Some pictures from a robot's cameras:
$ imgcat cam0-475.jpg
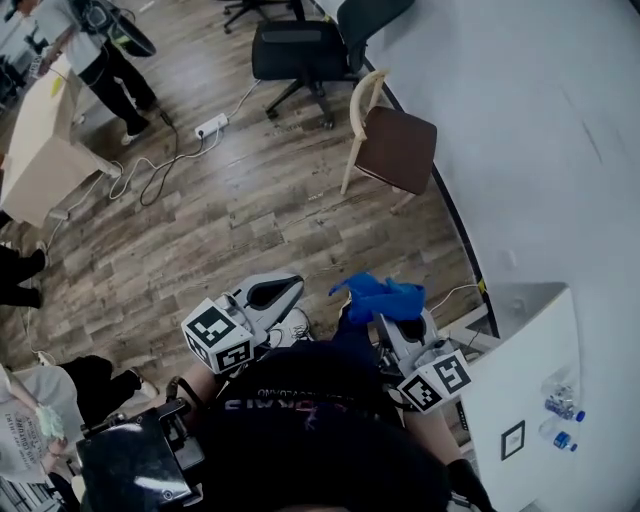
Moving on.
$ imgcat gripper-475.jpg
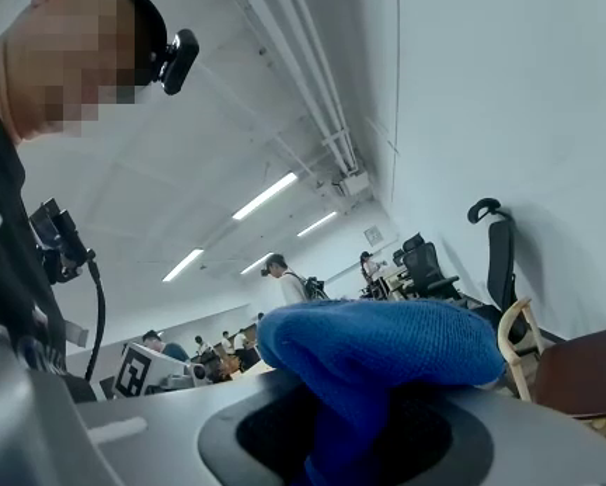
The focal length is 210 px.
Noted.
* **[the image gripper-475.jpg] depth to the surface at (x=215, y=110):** 2.64 metres.
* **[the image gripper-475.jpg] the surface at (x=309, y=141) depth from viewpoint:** 3.71 metres.
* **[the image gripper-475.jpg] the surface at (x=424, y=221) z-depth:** 2.75 metres.
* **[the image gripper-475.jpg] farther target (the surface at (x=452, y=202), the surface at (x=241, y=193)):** The surface at (x=241, y=193).
